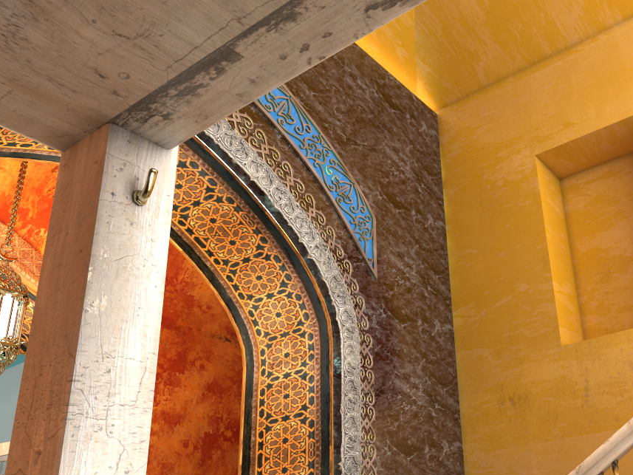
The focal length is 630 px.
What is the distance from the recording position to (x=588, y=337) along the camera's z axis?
21.9ft

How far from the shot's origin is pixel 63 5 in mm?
1664

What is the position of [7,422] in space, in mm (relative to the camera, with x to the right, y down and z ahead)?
(-4454, 2813, 10625)

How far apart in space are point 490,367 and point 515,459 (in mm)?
1042

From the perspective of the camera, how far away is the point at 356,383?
550 cm

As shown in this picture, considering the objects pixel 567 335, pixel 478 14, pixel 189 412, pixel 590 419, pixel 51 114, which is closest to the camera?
pixel 51 114

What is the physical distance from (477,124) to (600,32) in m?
1.82

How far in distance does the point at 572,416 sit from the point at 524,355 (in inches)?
34.2

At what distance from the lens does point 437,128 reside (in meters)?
8.45

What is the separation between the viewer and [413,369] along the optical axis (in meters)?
6.36

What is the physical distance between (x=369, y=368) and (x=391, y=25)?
160 inches

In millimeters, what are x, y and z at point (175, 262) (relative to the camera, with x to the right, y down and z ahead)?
(-1691, 334, 8507)

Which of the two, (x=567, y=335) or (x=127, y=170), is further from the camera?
(x=567, y=335)

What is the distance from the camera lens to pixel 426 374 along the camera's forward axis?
6501 mm

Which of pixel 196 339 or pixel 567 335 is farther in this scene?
pixel 196 339

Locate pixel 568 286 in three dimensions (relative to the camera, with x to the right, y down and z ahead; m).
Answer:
(2.85, 0.54, 6.80)

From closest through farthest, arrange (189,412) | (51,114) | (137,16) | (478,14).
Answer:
(137,16), (51,114), (478,14), (189,412)

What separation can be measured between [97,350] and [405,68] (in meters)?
6.95

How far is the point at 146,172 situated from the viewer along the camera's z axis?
2.05 metres

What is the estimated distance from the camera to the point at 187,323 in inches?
340

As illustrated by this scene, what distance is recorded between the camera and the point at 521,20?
724 centimetres

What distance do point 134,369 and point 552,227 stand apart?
607 centimetres

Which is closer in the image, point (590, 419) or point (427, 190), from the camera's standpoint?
point (590, 419)
